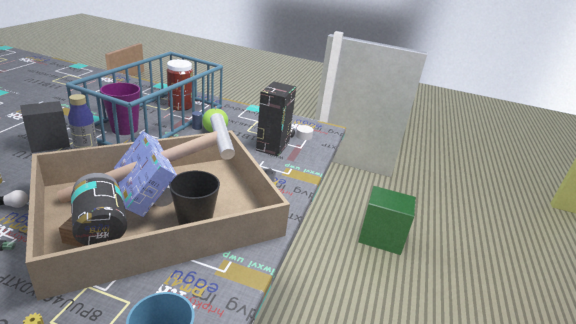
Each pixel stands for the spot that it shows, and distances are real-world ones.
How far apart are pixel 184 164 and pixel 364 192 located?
185.9cm

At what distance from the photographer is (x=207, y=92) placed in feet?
3.92

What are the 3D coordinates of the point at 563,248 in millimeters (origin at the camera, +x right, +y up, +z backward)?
(1633, -513, -2321)

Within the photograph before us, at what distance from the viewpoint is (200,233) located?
63.6 centimetres

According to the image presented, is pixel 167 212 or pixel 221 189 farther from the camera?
pixel 221 189

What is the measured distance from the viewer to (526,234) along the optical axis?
2.40 metres

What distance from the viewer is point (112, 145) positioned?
2.631ft

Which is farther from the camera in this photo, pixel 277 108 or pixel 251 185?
pixel 277 108

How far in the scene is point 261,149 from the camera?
993mm

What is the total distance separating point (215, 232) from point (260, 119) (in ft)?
1.24

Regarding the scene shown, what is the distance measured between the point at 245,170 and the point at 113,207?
1.036 feet

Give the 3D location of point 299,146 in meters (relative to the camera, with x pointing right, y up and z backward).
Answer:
(0.030, 0.042, -1.049)

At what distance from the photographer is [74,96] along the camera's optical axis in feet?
2.71

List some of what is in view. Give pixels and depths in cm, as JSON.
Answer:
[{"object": "box", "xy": [275, 117], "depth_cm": 93.9}, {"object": "cap", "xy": [304, 132], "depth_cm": 107.0}, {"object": "jar", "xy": [177, 75], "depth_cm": 109.3}]

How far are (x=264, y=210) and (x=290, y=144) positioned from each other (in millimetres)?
397

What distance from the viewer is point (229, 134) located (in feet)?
3.00

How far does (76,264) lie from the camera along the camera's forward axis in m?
0.56

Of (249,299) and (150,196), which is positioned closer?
(249,299)
